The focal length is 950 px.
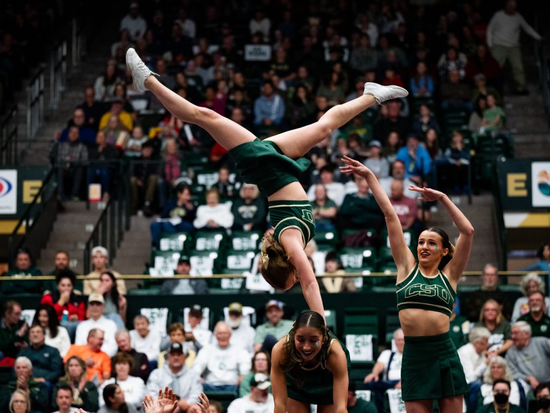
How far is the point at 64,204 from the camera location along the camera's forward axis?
1493cm

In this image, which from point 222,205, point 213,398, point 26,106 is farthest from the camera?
point 26,106

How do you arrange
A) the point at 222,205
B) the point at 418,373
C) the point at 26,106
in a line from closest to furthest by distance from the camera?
the point at 418,373, the point at 222,205, the point at 26,106

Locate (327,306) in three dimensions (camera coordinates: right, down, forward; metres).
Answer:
(0.64, 1.20, 11.50)

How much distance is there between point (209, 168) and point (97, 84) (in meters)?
3.62

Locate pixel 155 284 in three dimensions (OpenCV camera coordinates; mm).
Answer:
(-1526, 991, 12144)

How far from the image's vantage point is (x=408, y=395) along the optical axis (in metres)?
5.93

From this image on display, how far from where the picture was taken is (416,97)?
16.1 m

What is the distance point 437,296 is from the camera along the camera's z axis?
19.4 feet

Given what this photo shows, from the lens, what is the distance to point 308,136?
6658mm

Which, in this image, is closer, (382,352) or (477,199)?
(382,352)

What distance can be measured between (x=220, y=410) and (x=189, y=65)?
30.7ft

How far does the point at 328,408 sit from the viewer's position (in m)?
5.41

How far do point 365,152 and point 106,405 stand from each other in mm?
6306

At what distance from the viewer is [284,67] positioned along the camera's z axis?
17236mm

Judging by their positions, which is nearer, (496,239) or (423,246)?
(423,246)

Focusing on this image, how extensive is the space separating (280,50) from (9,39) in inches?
211

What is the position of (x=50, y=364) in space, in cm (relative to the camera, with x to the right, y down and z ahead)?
(-244, 172, 1037)

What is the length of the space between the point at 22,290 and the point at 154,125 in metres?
4.99

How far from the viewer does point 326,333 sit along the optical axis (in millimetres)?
5229

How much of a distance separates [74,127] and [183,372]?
636cm

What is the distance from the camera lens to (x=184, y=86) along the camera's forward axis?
635 inches
